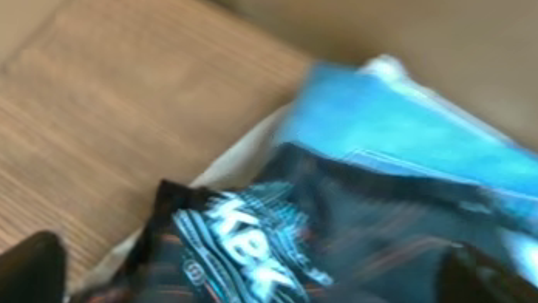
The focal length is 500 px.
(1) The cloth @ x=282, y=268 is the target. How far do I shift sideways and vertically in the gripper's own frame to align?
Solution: Right by 1.4 centimeters, down by 11.8 centimeters.
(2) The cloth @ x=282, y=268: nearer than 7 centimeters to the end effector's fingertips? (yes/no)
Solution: No.
